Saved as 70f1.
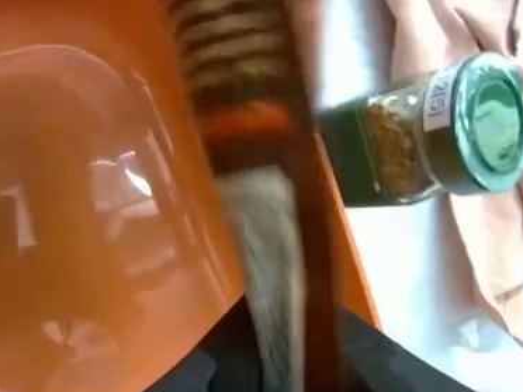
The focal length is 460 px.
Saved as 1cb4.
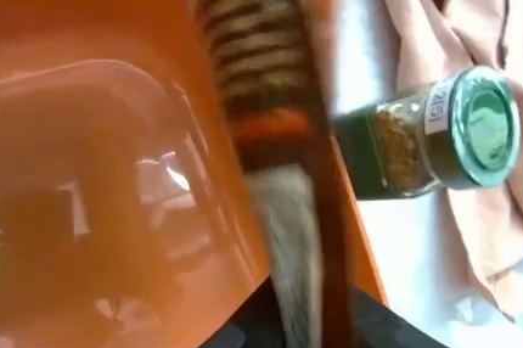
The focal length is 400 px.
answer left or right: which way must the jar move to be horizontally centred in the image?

left

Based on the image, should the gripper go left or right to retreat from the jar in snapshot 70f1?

left

